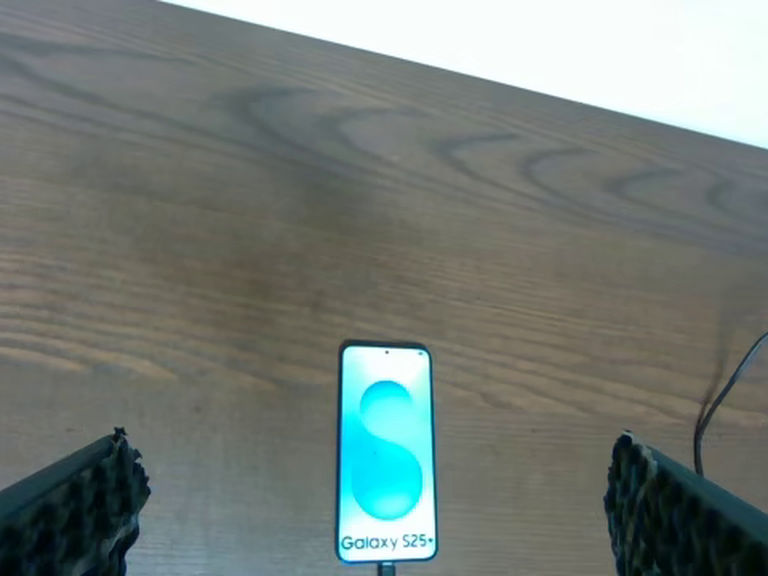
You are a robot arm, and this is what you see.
The gripper-frame move from the fingertips to the phone @ (386, 498) is 0.4cm right, 23.7cm down and 20.7cm forward.
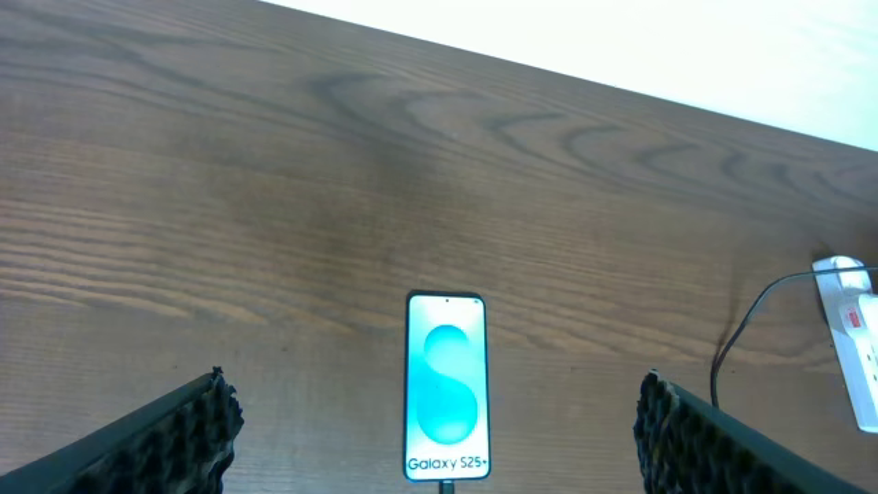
The gripper-frame move from the fingertips to the phone @ (446, 417) is 0.4cm right, 23.2cm down and 21.2cm forward.
